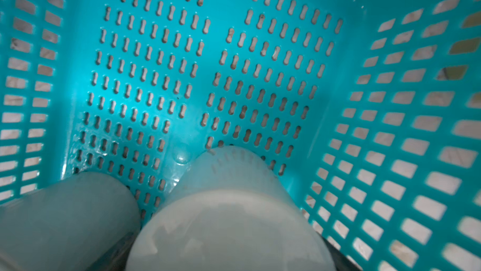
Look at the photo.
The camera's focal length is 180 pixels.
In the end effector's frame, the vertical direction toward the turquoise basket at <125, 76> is up.
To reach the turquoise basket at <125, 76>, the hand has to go left.
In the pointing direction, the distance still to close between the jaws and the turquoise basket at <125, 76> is 7.9 cm.
